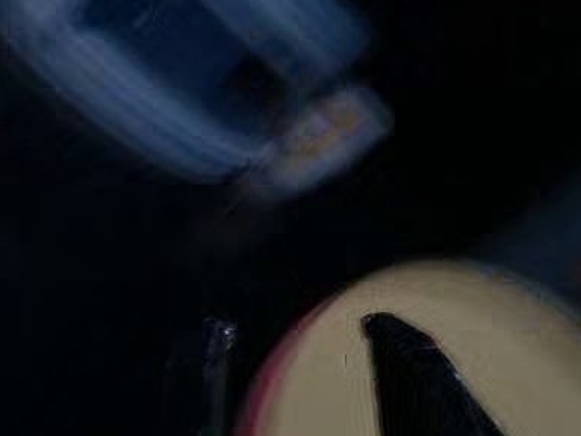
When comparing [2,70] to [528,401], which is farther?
[2,70]

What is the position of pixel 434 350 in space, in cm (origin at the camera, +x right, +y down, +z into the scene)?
(2.2, 2.0, 9.3)

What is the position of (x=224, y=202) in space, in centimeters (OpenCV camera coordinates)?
(-4.9, -1.2, 46.2)

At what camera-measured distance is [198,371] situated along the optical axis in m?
0.08

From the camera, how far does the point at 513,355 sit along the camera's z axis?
0.803ft

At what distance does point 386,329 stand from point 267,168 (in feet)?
1.28

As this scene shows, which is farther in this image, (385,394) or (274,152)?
(274,152)

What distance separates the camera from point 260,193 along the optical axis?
1.617 ft

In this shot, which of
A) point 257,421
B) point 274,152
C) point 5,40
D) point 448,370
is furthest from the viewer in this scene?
point 274,152

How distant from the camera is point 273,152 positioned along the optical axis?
1.560ft

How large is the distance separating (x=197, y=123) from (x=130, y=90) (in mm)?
51

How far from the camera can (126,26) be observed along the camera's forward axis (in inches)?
13.76

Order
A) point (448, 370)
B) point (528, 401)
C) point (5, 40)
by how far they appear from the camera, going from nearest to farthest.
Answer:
point (448, 370) < point (528, 401) < point (5, 40)

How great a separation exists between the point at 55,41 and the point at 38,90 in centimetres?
3.2

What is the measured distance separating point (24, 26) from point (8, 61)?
23 millimetres

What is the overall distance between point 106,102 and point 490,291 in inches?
9.73

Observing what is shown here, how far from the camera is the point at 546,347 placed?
0.829ft

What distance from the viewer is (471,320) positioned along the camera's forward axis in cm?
24.1

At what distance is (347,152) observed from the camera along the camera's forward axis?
492 mm

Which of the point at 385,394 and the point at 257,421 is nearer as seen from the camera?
the point at 385,394

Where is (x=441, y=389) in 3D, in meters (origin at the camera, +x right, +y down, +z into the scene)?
(0.021, 0.024, 0.084)

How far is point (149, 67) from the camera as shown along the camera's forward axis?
37.3 centimetres

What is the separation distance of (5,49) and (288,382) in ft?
0.88
